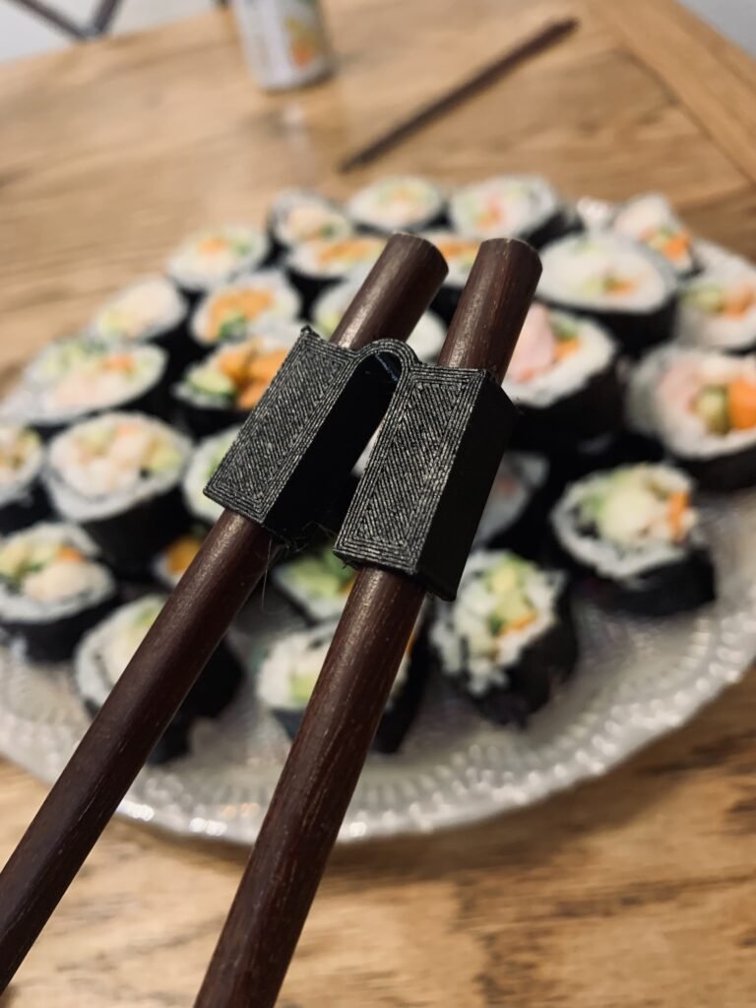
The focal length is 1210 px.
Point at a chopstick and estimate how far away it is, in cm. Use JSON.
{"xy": [460, 92], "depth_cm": 59.7}
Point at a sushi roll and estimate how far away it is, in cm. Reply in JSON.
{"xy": [505, 635], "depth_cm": 35.4}
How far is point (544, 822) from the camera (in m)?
0.337
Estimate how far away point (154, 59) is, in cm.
69.9
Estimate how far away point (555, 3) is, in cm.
63.8
